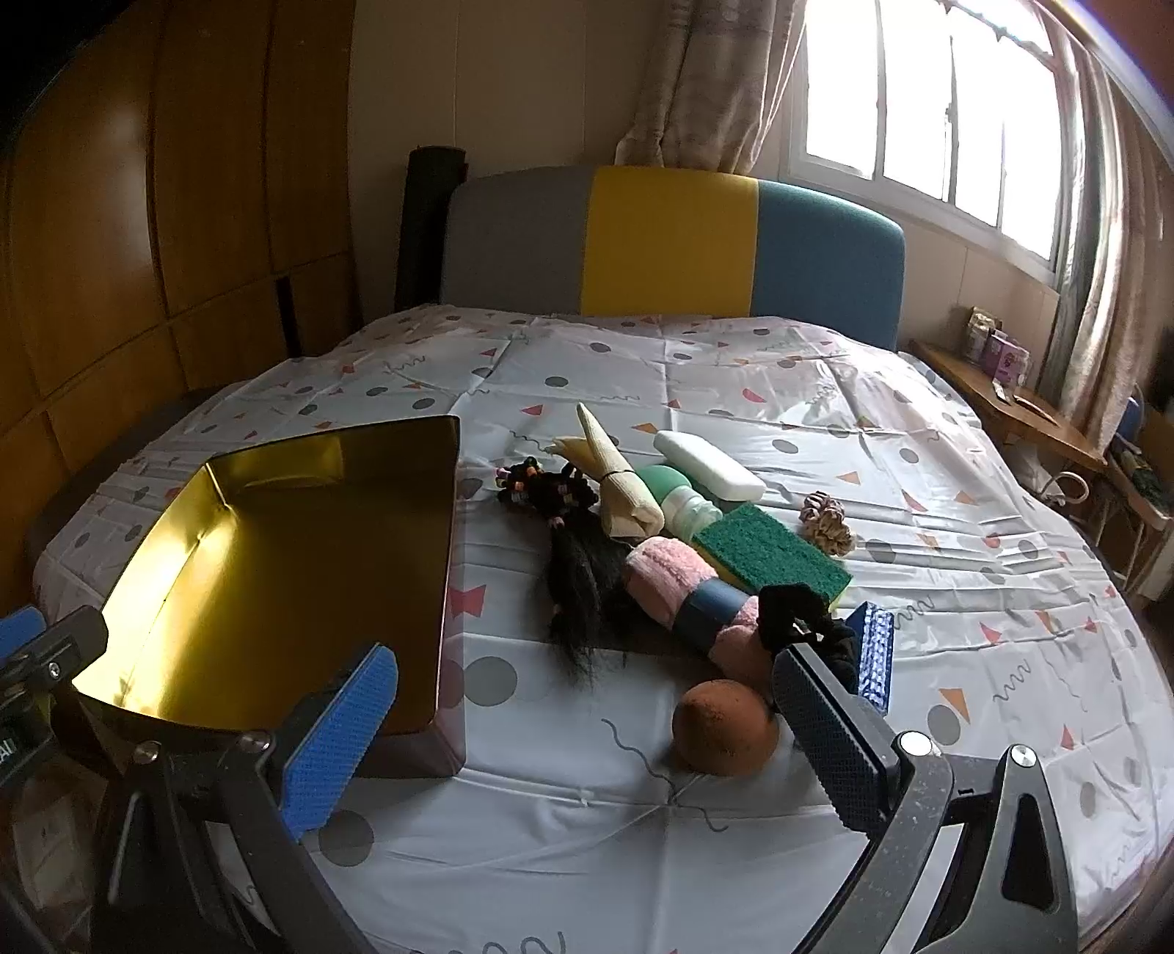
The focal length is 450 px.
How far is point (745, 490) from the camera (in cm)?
35.6
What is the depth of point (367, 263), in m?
1.271
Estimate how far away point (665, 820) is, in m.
0.173
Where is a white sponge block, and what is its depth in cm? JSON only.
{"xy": [706, 465], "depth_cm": 36.1}
